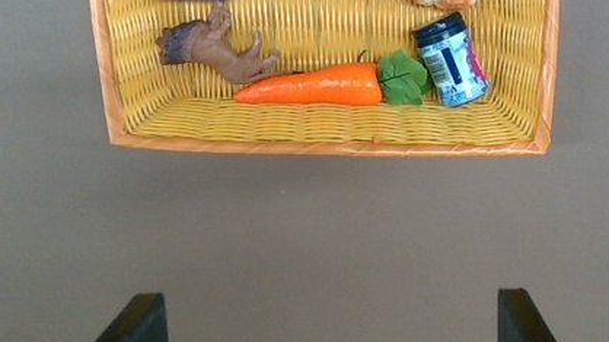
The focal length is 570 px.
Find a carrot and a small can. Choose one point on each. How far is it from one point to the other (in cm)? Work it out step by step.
Carrot: at (350, 83), depth ≈ 51.4 cm
Small can: at (445, 41), depth ≈ 49.6 cm
Difference across the image ≈ 9.2 cm
Depth difference = 51.4 - 49.6 = 1.8 cm
Straight-line distance = √(difference across the image² + depth difference²) = √(9.2² + 1.8²) = 9.4 cm
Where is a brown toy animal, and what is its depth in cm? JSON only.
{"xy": [195, 41], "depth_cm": 51.2}
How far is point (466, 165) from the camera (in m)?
0.564
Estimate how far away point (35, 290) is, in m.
0.595
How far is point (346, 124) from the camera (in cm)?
51.9
